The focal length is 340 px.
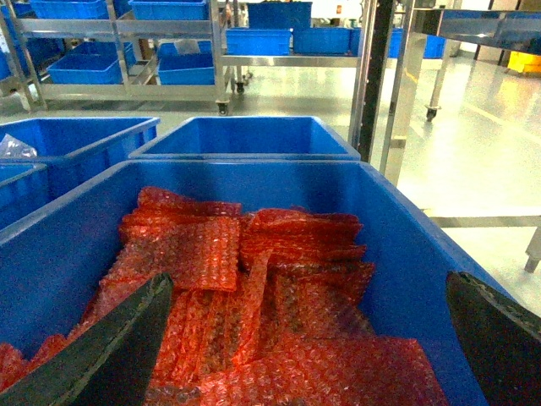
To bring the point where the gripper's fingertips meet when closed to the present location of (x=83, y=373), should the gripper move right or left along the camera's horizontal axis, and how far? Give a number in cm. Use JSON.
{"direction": "left", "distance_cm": 4.5}

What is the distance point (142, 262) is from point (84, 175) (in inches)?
10.64

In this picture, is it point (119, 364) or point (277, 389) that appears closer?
point (119, 364)

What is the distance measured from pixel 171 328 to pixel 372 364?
15.9cm

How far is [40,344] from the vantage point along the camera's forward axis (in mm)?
275

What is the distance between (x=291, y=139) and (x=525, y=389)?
0.907 m

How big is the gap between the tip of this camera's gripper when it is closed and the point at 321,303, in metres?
0.267

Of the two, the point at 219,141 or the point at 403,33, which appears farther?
the point at 219,141

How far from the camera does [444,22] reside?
0.637 meters

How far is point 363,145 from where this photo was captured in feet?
2.550

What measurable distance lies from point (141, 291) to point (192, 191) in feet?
1.362

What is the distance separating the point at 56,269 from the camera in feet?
0.983

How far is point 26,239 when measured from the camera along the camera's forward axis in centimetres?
26.8

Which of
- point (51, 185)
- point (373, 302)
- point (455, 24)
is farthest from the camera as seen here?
point (455, 24)

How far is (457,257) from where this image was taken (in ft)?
0.758

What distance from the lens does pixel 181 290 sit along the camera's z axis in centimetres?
32.8

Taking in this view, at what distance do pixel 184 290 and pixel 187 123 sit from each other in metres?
0.577

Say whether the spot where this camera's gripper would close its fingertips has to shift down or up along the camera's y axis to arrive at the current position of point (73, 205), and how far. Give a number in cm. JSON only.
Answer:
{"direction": "up", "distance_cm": 2.9}

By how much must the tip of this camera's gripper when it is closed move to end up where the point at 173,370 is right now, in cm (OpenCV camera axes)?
(-8.3, 9.2, 14.3)

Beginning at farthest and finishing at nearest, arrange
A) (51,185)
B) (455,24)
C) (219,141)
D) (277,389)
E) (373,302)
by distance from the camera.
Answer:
(219,141)
(455,24)
(51,185)
(373,302)
(277,389)

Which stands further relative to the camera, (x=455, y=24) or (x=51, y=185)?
(x=455, y=24)

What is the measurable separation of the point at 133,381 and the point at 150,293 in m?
0.020

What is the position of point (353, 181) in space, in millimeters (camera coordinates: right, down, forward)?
(111, -42, 487)

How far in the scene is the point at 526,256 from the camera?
1111 mm

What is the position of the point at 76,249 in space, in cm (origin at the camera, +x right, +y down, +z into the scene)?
(-19.5, 3.8, 33.1)

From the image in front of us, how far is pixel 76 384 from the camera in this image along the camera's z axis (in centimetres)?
6.1

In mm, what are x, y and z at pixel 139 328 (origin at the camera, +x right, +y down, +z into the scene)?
(-32, 28, 80)
